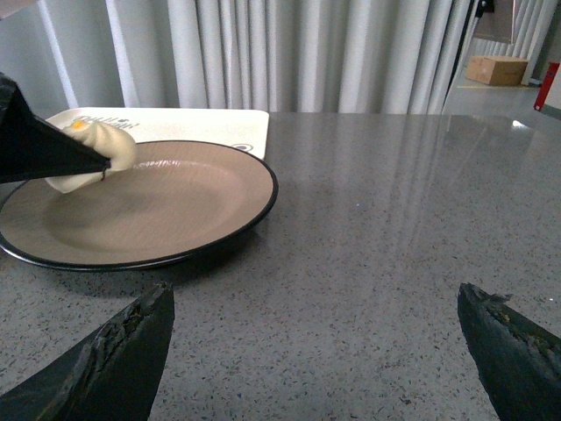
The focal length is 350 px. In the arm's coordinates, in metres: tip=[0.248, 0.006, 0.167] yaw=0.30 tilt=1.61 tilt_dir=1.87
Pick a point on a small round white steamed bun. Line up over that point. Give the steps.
Small round white steamed bun: at (111, 142)
Going straight down, the gripper lands: below the image
Gap right in the image ≈ -0.146 m
Gap up in the image ≈ 0.196 m
Image right, in the arm's axes = (cos(yaw), sin(yaw)) = (cos(0.30), sin(0.30)) = (0.955, 0.296)
Image up, in the arm's axes = (-sin(yaw), cos(yaw)) = (-0.296, 0.955)
Move = gap right · image right + gap up · image up = -0.146 · (0.955, 0.296) + 0.196 · (-0.296, 0.955) = (-0.197, 0.144) m
Target = tip + move = (0.248, 0.006) + (-0.197, 0.144) = (0.051, 0.150) m
Distance to move = √((-0.197)² + 0.144²) = 0.244 m
Lined up before the move (within 0.02 m)? 0.244 ≥ 0.02, so no
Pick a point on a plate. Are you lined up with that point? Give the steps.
Plate: at (191, 195)
Going straight down, the gripper lands: below the image
Gap right in the image ≈ -0.099 m
Gap up in the image ≈ 0.238 m
Image right, in the arm's axes = (cos(yaw), sin(yaw)) = (cos(0.30), sin(0.30)) = (0.955, 0.296)
Image up, in the arm's axes = (-sin(yaw), cos(yaw)) = (-0.296, 0.955)
Move = gap right · image right + gap up · image up = -0.099 · (0.955, 0.296) + 0.238 · (-0.296, 0.955) = (-0.165, 0.198) m
Target = tip + move = (0.248, 0.006) + (-0.165, 0.198) = (0.083, 0.204) m
Distance to move = √((-0.165)² + 0.198²) = 0.258 m
Lined up (within 0.02 m)? 0.258 ≥ 0.02, so no
